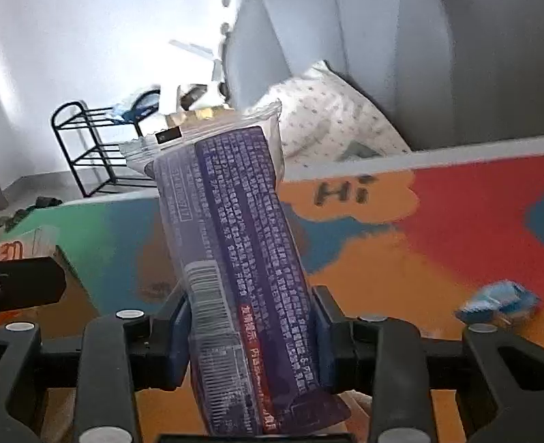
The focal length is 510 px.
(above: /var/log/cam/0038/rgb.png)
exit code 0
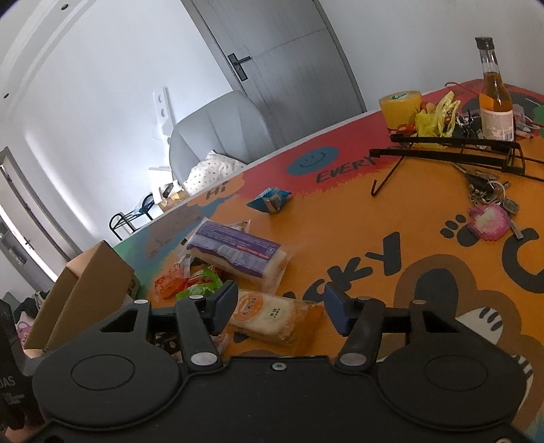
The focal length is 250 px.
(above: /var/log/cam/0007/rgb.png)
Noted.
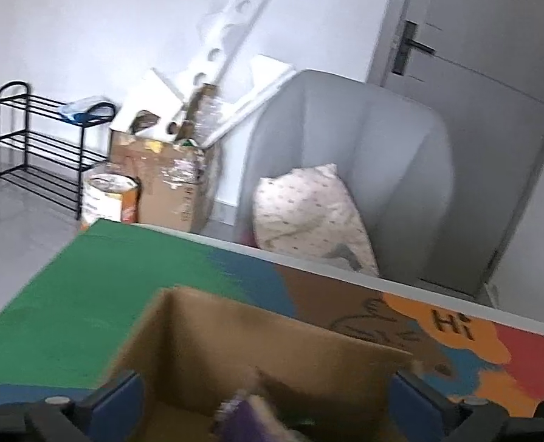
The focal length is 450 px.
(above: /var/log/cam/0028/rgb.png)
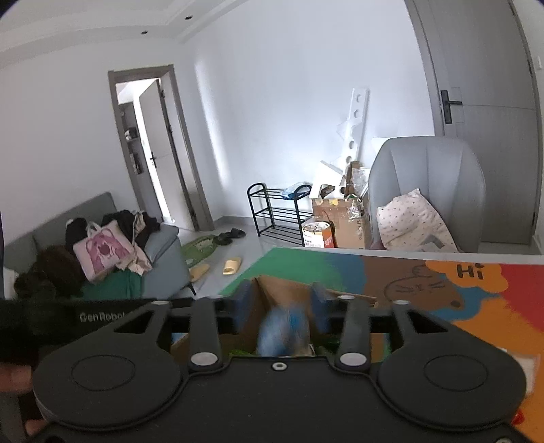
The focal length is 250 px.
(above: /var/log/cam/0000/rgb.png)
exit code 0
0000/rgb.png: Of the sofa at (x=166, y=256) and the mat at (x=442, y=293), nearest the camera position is the mat.
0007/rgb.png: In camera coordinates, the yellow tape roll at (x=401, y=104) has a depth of 0.35 metres.
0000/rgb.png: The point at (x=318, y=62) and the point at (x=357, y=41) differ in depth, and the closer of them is the point at (x=357, y=41).
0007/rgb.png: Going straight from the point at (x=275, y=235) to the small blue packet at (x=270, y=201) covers 0.05 metres.
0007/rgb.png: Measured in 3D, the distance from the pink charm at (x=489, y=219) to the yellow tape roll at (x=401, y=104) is 0.26 metres.
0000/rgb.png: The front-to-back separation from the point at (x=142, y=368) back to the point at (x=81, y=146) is 1.63 metres.
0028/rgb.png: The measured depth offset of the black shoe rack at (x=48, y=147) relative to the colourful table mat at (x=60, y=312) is 1.80 metres.
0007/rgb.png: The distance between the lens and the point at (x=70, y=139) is 1.76 metres.
